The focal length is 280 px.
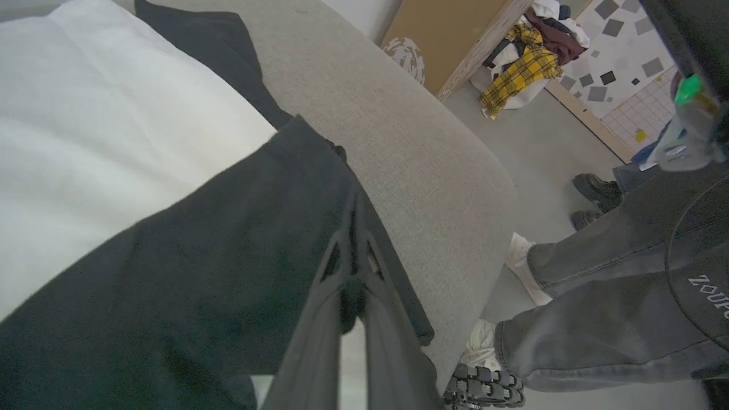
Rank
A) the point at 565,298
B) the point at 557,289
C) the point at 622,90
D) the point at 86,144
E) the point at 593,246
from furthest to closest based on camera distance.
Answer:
the point at 622,90
the point at 557,289
the point at 593,246
the point at 565,298
the point at 86,144

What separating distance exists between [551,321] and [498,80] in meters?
0.933

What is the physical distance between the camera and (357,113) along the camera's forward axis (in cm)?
30.9

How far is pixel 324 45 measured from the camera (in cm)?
36.8

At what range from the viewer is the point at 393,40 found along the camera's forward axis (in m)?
0.905

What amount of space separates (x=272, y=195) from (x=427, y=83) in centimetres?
84.1

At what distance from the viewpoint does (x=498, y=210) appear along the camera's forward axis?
335 mm

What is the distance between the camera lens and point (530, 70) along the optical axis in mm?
1032

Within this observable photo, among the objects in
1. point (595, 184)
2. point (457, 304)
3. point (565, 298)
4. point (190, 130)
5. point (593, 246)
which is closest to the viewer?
point (190, 130)

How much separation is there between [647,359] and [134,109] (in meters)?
0.717

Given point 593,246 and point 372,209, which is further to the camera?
point 593,246

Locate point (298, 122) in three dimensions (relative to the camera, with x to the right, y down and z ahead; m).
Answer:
(-0.053, -0.063, 0.232)

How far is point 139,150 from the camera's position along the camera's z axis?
18.3 centimetres

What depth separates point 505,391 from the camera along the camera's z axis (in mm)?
423

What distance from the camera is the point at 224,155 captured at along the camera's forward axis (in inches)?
8.07

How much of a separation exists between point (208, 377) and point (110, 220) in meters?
0.103

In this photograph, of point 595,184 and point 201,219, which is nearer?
point 201,219

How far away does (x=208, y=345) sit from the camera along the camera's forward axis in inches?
5.94

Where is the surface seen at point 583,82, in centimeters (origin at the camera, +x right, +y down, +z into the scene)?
(123.5, -64.8, 150.9)

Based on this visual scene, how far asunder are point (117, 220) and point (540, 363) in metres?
0.710

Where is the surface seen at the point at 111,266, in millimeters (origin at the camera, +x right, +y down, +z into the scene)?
(-132, 36, 142)

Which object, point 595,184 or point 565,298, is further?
point 595,184

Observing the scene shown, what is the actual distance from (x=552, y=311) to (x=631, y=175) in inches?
40.50
